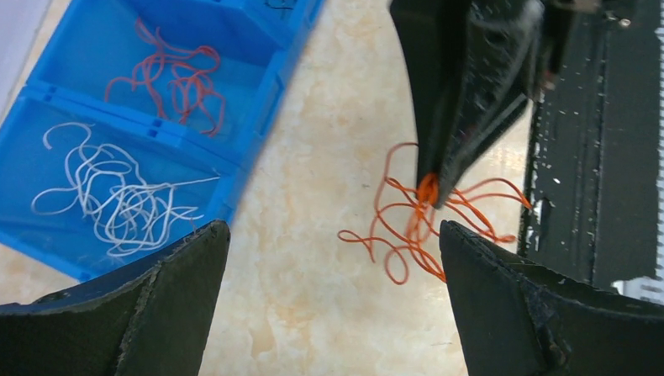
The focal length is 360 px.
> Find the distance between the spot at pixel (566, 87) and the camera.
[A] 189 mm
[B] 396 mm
B
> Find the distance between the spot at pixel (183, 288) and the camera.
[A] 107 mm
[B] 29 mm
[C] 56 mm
A
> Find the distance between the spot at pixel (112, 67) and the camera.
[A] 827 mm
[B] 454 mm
B
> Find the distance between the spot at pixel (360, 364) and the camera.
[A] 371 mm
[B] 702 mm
A
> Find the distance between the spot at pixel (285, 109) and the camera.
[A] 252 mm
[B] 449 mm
B
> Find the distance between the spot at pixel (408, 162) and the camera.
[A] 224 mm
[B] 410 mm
B
